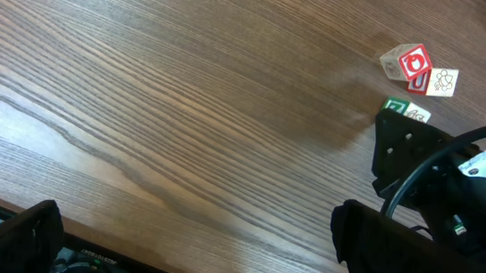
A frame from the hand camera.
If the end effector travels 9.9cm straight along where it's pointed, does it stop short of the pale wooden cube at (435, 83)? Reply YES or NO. YES
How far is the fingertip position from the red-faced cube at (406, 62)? 31.0cm
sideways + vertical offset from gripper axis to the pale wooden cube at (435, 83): right: 25.1cm / down: 3.4cm
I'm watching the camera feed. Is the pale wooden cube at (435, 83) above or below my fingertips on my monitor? above
